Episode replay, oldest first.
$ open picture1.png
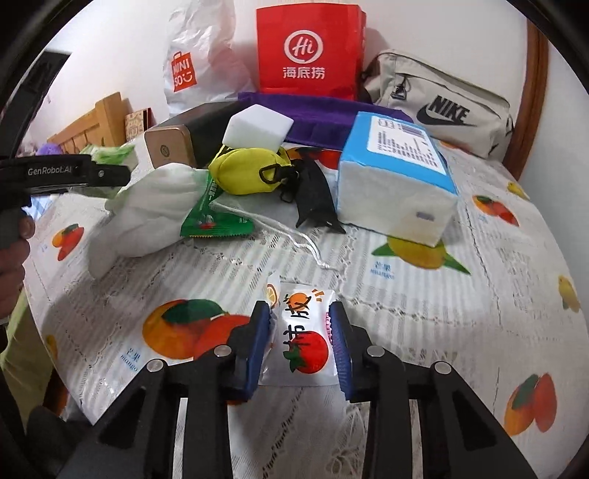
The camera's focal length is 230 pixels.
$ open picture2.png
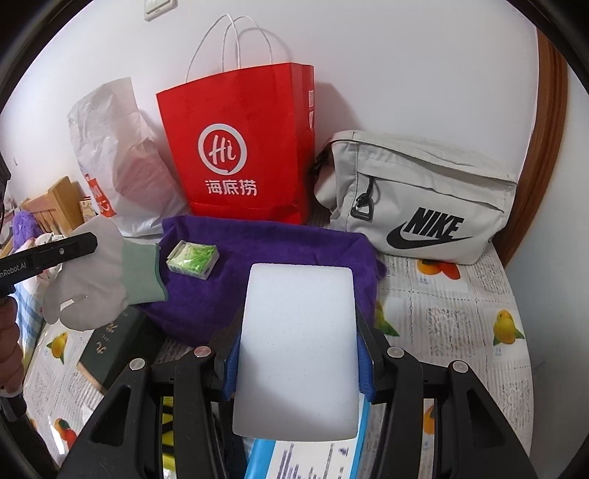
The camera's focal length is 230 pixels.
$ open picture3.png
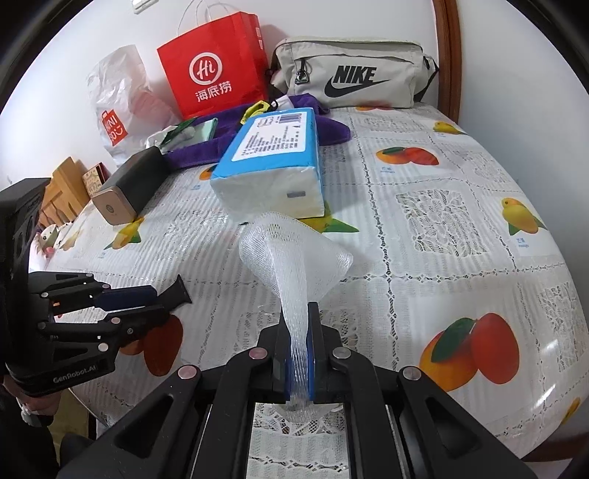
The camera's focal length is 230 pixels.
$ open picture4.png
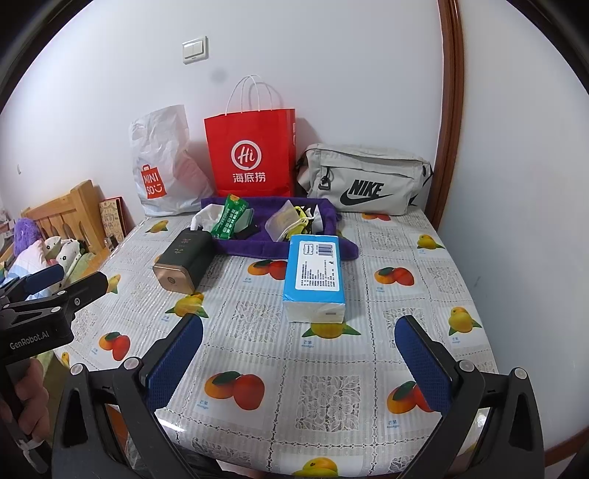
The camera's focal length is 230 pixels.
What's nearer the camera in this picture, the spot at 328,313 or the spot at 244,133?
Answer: The spot at 328,313.
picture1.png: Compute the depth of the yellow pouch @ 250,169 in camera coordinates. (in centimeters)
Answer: 16.8 cm.
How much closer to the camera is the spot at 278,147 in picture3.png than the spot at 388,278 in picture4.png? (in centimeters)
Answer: 23.3 cm.
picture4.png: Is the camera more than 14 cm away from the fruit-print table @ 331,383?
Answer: Yes.
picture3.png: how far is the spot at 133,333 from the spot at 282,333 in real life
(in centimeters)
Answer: 11.7 cm.
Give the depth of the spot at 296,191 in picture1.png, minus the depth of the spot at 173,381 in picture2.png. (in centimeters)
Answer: 12.5 cm.
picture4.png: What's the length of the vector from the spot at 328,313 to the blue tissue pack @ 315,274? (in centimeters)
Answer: 6.2 cm.
